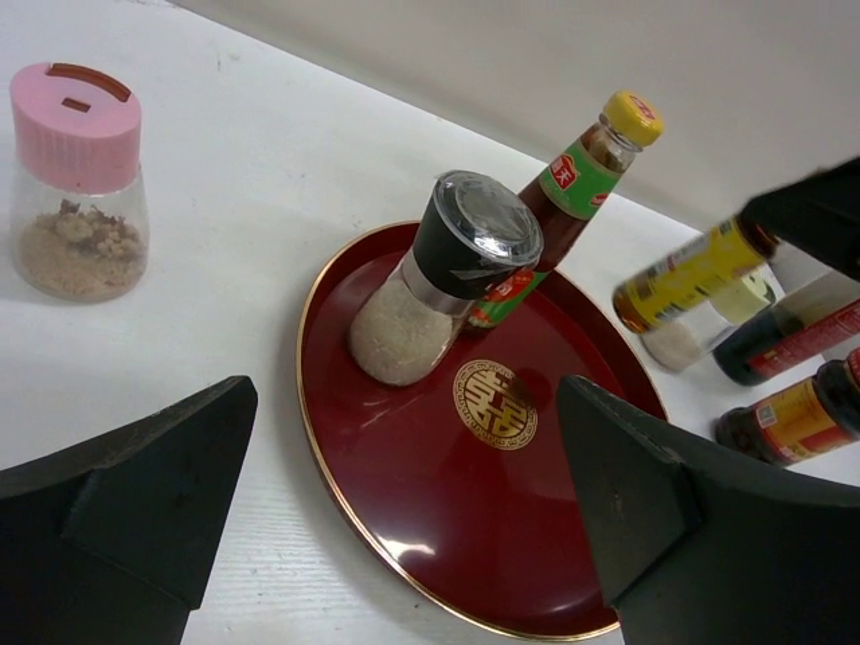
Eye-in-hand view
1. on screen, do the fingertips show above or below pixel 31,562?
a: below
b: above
b
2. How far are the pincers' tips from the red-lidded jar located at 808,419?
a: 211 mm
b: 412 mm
b
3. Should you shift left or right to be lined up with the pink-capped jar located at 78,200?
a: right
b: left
b
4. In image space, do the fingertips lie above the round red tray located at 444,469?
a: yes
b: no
a
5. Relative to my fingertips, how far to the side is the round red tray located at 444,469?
19 mm to the right
